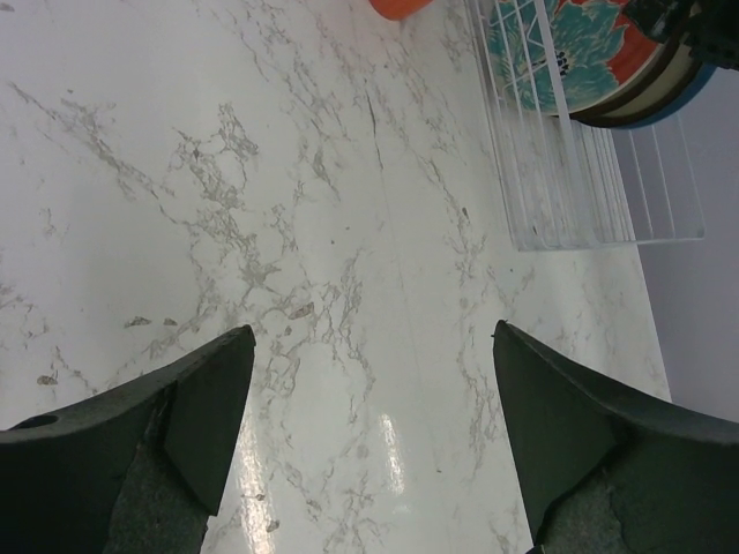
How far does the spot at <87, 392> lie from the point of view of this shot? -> roughly 29.1 centimeters
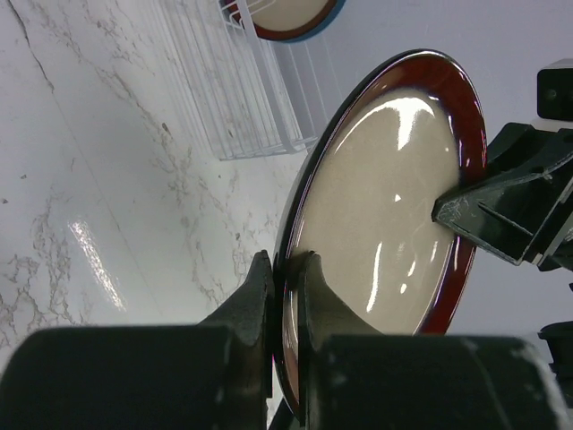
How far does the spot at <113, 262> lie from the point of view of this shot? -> roughly 29.8 centimeters
